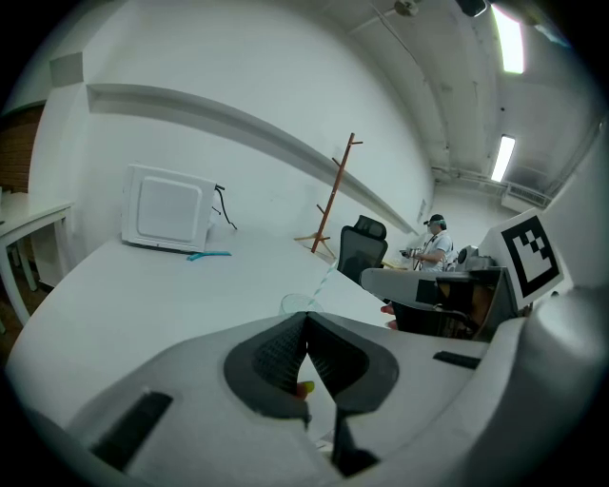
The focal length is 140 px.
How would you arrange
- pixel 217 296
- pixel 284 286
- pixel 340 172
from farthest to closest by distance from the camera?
pixel 340 172 → pixel 284 286 → pixel 217 296

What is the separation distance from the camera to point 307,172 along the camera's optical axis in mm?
1181

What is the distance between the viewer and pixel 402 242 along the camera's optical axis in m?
2.848

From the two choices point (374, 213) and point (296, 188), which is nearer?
point (296, 188)

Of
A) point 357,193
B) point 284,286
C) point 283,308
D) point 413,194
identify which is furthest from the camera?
point 413,194

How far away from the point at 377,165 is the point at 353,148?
447 mm

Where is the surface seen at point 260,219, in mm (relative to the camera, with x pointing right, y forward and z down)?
(-351, 1097, -184)

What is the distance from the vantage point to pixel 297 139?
2.947 ft

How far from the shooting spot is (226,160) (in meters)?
0.826

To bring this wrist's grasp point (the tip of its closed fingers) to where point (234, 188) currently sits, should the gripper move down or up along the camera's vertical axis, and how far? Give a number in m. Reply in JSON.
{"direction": "up", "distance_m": 0.433}

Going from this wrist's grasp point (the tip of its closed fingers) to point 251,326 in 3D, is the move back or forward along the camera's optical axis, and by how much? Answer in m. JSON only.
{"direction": "back", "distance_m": 0.031}

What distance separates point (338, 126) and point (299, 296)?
1375 millimetres

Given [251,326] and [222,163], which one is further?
[222,163]

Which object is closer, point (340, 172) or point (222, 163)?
point (222, 163)

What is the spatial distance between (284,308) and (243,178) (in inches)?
38.96

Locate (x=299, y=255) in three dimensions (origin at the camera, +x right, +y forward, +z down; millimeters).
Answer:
(-32, 827, 75)

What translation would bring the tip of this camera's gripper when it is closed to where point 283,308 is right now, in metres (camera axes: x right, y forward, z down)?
(-0.043, 0.112, 0.055)

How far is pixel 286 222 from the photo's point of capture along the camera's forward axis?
1.236 m

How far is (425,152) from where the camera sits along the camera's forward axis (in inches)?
84.73

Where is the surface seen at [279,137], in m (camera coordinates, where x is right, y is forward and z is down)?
(-0.190, 0.925, -0.787)

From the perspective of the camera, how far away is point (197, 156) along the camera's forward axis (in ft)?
2.344

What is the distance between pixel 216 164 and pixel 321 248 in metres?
1.039

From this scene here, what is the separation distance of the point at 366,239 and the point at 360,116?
1237mm

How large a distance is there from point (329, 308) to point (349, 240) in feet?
3.109

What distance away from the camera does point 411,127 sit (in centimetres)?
163.4

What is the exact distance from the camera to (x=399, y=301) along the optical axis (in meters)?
0.109

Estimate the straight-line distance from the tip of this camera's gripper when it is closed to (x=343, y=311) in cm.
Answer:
36.4
